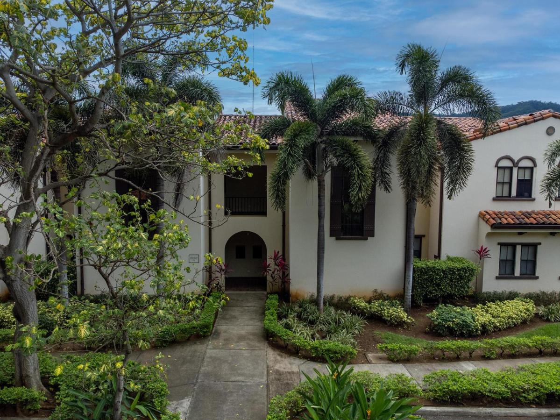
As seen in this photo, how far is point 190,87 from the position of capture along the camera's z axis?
11003 mm

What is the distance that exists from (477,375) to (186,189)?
9.75 meters

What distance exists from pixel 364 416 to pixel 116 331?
4.07 m

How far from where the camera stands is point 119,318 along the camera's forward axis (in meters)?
6.12

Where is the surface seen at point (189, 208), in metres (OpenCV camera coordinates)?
(-3.12, -0.07, 13.93)

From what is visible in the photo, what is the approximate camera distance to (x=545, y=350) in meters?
10.6

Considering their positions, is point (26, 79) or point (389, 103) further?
point (389, 103)

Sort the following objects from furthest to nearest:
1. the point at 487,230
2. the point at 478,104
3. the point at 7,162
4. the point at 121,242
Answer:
the point at 487,230
the point at 478,104
the point at 7,162
the point at 121,242

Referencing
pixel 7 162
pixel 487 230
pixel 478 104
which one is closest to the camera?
pixel 7 162

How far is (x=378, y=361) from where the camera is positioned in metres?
10.3

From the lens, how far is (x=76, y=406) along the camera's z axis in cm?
697

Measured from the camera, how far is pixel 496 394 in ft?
26.4

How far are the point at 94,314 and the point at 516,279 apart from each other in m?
14.3

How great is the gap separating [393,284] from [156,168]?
968 centimetres

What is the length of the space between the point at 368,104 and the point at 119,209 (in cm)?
745

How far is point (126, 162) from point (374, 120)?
27.3 feet

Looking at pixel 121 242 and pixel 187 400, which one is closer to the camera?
pixel 121 242

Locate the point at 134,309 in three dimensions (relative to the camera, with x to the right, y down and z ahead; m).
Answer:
(-2.71, 1.86, 7.48)

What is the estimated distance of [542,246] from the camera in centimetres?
1462

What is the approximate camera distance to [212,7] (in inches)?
310

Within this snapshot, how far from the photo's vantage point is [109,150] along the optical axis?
8.17m

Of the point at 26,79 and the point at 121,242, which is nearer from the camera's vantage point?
the point at 121,242

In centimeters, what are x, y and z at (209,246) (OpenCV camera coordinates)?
(-269, 141, 1535)
